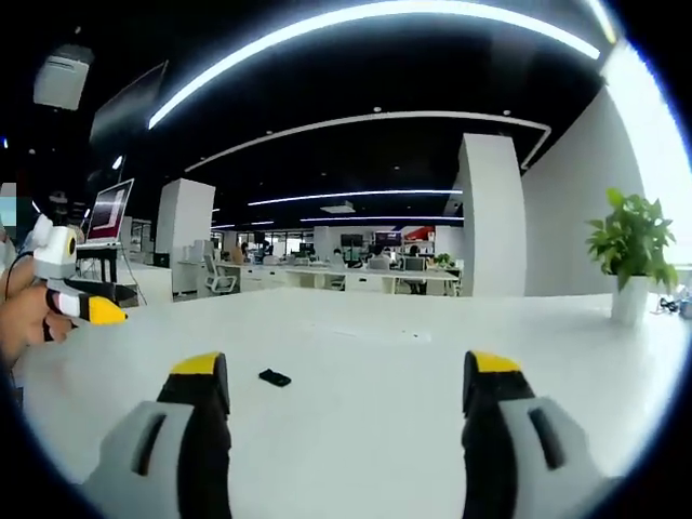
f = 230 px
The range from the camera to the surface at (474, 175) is 2.1 metres.
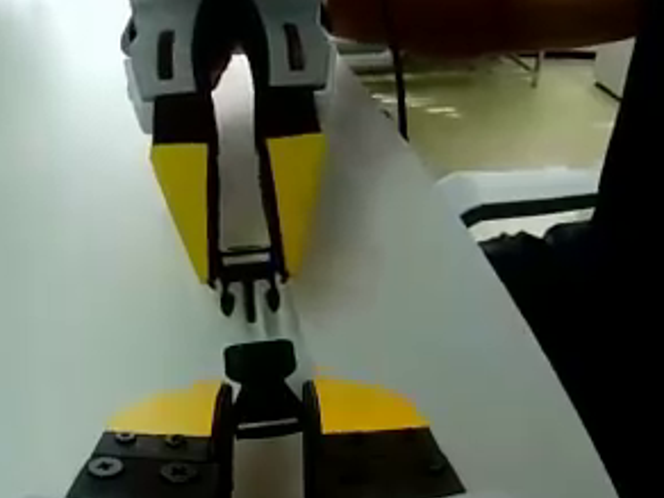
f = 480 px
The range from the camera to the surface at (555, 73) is 2.4 metres.
